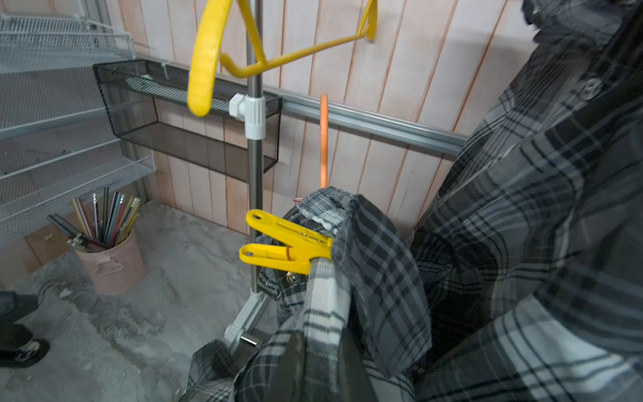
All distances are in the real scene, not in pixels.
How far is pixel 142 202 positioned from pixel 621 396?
0.956m

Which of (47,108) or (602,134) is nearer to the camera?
(602,134)

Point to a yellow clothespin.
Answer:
(292, 247)

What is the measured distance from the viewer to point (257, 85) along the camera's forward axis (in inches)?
12.21

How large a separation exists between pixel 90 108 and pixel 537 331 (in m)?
0.778

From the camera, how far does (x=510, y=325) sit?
128mm

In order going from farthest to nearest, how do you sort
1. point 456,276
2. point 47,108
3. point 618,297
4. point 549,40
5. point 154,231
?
point 154,231
point 47,108
point 456,276
point 549,40
point 618,297

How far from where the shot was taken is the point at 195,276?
23.87 inches

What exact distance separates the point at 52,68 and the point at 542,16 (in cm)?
69.4

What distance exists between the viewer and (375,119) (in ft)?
1.557

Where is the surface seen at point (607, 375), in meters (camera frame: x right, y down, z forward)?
(0.111, 0.063, 0.099)

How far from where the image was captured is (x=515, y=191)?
0.696 ft

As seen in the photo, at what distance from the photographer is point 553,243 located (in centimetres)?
17.6

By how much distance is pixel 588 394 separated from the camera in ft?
0.331

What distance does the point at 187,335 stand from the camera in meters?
0.496

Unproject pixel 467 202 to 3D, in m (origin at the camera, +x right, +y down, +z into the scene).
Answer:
(0.141, 0.001, 0.247)

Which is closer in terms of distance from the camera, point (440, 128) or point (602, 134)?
point (602, 134)

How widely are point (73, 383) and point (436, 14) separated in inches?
31.78
